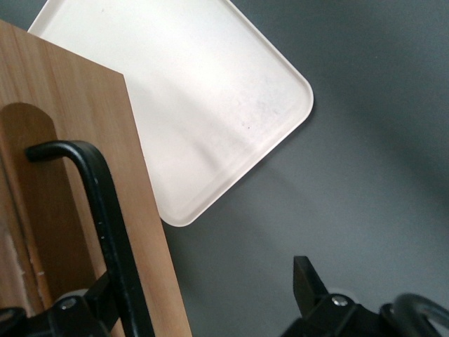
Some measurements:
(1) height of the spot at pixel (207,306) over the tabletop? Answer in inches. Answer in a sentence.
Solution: The spot at pixel (207,306) is 0.0 inches above the tabletop.
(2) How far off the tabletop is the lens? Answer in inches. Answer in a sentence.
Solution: The lens's height over the tabletop is 14.0 inches.
